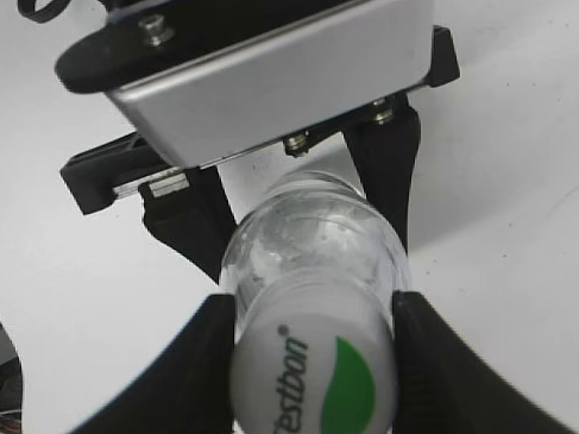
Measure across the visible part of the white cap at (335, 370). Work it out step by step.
True size ≈ 2.8 cm
Edges: (232, 370), (395, 370)
Size in pixels = 395 - 232 = 163 px
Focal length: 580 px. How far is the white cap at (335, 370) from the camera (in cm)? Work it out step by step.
Distance from the camera = focal length · true size / size in pixels = 580 · 2.8 / 163 = 10.0 cm
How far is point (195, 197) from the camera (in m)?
0.204
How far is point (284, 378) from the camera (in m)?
0.098
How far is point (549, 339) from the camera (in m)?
0.284
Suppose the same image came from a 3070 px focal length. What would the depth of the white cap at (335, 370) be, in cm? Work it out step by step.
Distance from the camera = focal length · true size / size in pixels = 3070 · 2.8 / 163 = 52.7 cm
